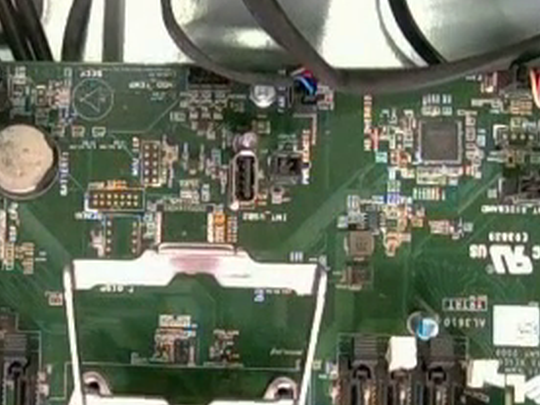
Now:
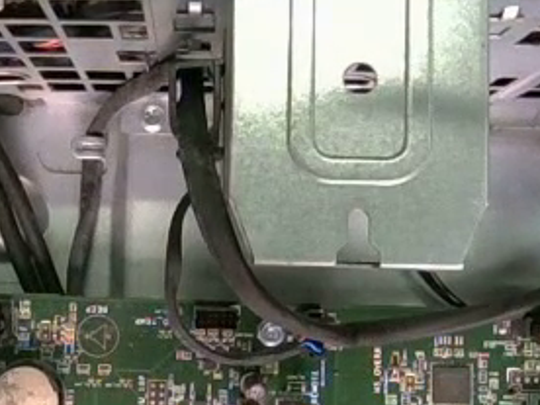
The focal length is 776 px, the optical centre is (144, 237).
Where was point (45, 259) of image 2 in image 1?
[40, 38]
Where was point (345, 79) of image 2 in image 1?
out of view
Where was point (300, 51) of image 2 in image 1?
out of view
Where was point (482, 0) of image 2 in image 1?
out of view
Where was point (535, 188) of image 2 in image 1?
out of view
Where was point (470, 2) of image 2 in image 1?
out of view
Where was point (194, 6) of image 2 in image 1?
out of view
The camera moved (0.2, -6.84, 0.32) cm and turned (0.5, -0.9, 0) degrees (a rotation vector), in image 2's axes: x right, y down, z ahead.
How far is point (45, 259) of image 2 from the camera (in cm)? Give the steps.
Same point in image 1: (40, 38)
Lens distortion: small
With the camera's turn undone = (40, 38) rotated by (-0.5, 0.9, 0) degrees = (53, 46)
Disparity in y = 46 - 259 = -213 px
Pixels from centre = 46 - 237 = -191 px
Depth = (focal length * move down - pixels from centre * move ahead) / disparity = (776 * (-6.84) - (-191) * 0.32) / (-213) = (-5307.84 - (-61.12)) / (-213) = -5246.72 / (-213) = 24.6 cm
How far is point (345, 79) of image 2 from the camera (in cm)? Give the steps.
Same point in image 1: out of view, so can't triangulate
Depth ~ 14.7 cm
